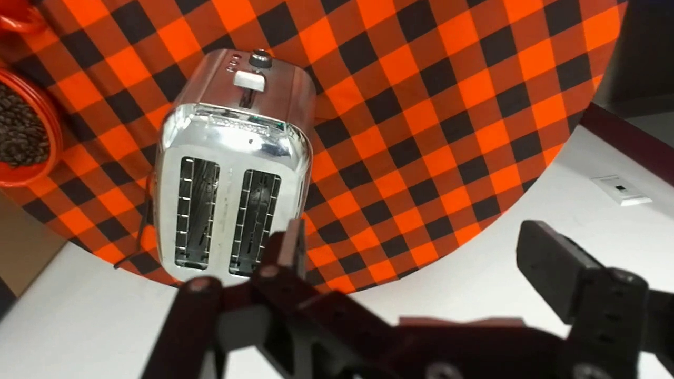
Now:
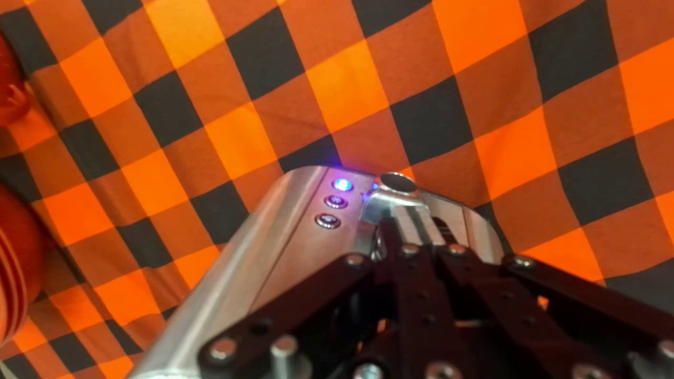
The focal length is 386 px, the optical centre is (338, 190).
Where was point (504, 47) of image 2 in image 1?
out of view
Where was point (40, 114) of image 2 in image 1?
[42, 26]
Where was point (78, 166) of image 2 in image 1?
[73, 59]
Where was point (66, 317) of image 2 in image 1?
[71, 167]
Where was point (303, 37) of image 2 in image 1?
out of view
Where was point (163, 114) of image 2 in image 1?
[129, 24]
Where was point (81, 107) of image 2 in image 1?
[73, 21]
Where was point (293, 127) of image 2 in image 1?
[208, 29]
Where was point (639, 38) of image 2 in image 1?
out of view
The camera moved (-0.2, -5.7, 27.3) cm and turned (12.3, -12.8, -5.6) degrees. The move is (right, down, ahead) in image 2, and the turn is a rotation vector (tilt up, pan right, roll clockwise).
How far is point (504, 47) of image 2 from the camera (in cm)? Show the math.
Same point in image 1: out of view, so can't triangulate
Depth ≈ 20.6 cm
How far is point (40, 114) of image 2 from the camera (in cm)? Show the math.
Same point in image 1: (42, 26)
Lens distortion: small
Without the rotation = (42, 26) rotated by (-12.3, 12.8, 5.6) degrees = (184, 112)
Shift in x = 184 − 40 = 144 px
Pixels from centre = 184 − 338 = -154 px
Depth = (focal length × move right − pixels from centre × move ahead) / shift = (386 × (-0.2) − (-154) × 27.3) / 144 = (-77.2 − (-4204.2)) / 144 = 4127 / 144 = 28.7 cm
